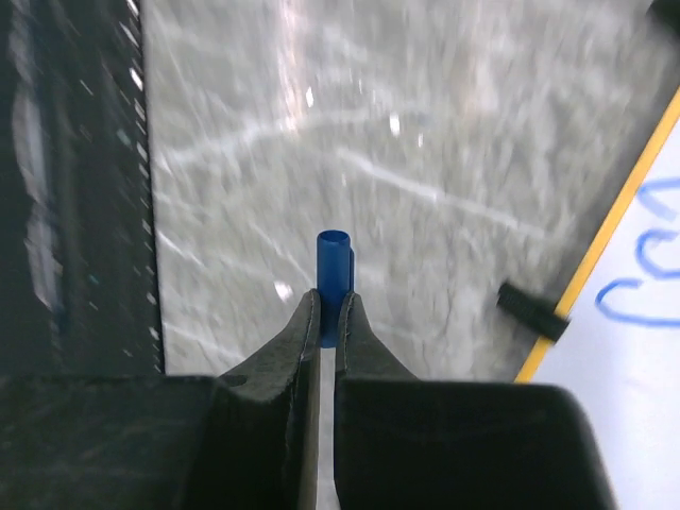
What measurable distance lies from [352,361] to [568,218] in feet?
0.56

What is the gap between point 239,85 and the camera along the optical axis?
22.0 cm

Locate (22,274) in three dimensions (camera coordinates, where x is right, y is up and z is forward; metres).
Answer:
(-0.191, -0.013, 0.243)

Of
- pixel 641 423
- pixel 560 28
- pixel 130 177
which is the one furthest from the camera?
pixel 130 177

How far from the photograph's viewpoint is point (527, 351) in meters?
0.22

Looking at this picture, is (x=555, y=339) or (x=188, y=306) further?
(x=188, y=306)

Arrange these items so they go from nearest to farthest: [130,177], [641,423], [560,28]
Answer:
[641,423]
[560,28]
[130,177]

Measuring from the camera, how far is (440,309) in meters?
0.22

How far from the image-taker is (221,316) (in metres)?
0.24

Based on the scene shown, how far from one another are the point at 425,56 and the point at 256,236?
12.8cm

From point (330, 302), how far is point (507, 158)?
12.8cm

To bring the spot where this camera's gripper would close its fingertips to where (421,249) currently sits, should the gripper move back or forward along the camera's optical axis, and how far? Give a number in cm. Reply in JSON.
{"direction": "forward", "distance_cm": 7.1}

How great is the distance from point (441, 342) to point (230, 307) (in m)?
0.12

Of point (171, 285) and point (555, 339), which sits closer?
point (555, 339)

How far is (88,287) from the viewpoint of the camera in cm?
24.2

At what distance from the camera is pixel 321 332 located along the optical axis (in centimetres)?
10.6

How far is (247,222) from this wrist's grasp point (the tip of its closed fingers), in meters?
0.10

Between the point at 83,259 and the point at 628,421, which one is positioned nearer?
the point at 628,421

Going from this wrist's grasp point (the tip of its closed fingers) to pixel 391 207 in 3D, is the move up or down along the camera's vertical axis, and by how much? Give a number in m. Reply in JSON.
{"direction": "up", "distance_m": 0.042}

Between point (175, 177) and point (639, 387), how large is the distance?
242 millimetres

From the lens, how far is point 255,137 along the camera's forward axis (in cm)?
22.2

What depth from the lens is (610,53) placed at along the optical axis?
198mm

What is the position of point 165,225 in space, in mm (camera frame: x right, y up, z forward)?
(-103, 15, 235)

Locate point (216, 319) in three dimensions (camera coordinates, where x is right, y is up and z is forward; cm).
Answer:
(-7.5, -3.8, 23.8)

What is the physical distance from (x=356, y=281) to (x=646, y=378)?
0.443 feet

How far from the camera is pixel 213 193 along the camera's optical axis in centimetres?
22.9

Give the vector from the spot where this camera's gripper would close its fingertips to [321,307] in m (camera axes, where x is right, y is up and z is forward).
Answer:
(-0.003, 0.001, -0.015)
